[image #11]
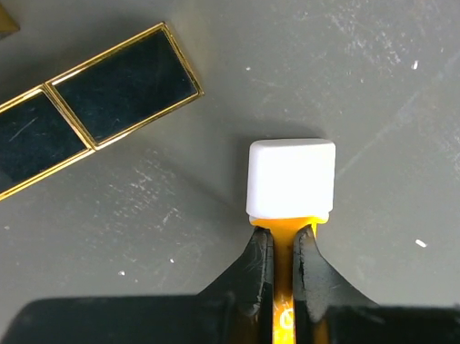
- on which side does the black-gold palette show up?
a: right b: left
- b: left
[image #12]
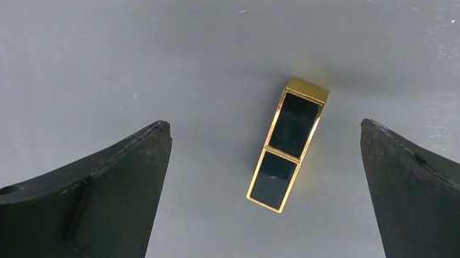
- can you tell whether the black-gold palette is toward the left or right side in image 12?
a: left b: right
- b: right
